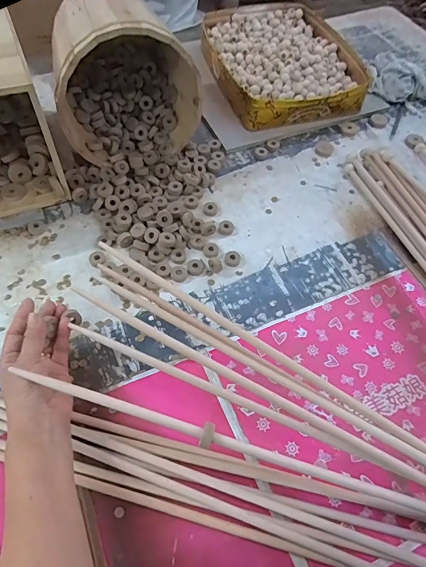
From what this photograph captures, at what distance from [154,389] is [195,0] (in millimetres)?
2259

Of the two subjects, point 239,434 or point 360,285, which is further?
point 360,285

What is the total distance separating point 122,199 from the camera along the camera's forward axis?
61.2 centimetres

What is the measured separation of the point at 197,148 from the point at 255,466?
0.561 metres

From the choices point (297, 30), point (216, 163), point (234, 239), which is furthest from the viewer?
point (297, 30)

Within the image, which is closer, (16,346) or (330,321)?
(16,346)

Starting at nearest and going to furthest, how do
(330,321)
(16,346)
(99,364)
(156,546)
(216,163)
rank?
1. (156,546)
2. (16,346)
3. (99,364)
4. (330,321)
5. (216,163)

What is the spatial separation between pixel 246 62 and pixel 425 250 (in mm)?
535

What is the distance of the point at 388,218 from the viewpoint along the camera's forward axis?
636 mm

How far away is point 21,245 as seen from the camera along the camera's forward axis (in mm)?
566

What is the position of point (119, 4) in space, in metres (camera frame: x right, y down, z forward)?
(-0.140, -0.416, 0.548)

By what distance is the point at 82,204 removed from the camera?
621mm

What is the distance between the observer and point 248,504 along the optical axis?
39.7 centimetres

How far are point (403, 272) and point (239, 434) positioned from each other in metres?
0.371

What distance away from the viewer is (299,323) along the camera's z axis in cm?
52.8

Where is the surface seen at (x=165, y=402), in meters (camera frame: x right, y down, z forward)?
(-0.061, 0.154, 0.461)

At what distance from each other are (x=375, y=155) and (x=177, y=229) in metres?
0.394

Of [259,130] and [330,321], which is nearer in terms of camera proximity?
[330,321]

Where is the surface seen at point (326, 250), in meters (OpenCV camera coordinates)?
(0.188, -0.054, 0.603)

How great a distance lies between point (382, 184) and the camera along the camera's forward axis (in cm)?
65.9

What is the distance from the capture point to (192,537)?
1.246 feet

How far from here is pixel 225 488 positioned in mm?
405

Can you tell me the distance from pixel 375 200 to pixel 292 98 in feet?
0.849
